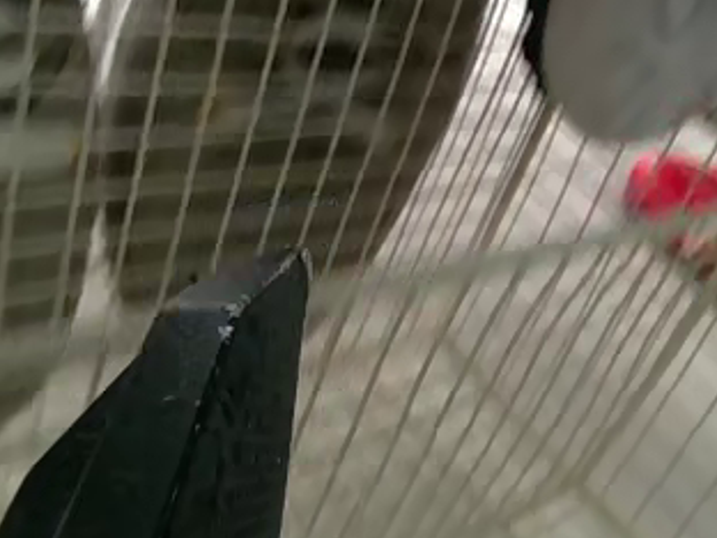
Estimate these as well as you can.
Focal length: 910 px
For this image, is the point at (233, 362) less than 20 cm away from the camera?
Yep
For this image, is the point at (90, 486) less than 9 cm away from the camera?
Yep
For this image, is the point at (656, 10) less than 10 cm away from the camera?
Nope
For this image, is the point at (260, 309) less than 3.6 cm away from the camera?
Nope
